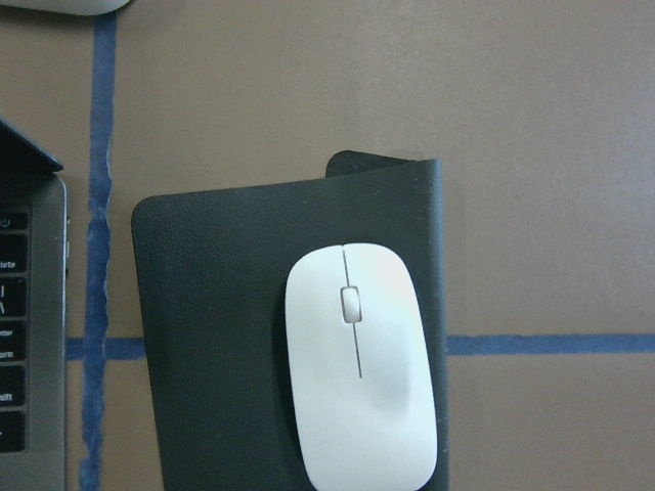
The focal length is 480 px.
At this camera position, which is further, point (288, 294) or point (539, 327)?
point (539, 327)

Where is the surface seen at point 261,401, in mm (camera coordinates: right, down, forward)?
(-30, 69, 215)

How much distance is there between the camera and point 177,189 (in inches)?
8.63

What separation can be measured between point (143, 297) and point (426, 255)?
5.11 inches

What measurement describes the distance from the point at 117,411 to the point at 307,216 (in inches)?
4.74

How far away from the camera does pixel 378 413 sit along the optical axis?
206 millimetres

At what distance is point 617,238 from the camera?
0.803ft

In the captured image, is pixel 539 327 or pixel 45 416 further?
pixel 539 327

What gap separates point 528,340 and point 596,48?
160 mm

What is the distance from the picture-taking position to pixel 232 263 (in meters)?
0.219

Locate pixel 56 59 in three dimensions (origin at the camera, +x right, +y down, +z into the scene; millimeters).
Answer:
(-125, -87, 218)

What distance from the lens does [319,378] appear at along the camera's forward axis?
206mm

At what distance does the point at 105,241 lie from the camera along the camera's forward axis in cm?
21.3

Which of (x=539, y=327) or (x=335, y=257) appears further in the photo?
(x=539, y=327)

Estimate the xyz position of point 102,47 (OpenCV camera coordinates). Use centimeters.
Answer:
(-10.5, -9.4, 22.1)

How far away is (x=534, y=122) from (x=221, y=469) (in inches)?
8.91

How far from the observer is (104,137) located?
0.713 ft

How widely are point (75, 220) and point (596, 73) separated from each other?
27.1 cm

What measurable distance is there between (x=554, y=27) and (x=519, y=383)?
0.186 meters

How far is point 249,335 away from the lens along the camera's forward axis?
0.216 metres

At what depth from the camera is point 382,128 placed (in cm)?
23.5
